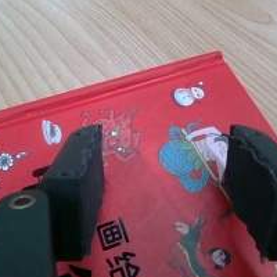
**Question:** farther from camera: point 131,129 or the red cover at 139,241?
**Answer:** Point 131,129.

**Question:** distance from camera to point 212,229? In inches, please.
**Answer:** Approx. 4.0 inches.

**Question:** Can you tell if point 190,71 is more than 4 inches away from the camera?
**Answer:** Yep.

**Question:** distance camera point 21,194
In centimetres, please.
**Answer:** Approx. 6.6 centimetres.

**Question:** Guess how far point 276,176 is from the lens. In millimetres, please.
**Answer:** Approx. 68 millimetres.

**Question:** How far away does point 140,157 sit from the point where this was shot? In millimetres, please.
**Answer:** Approx. 115 millimetres.

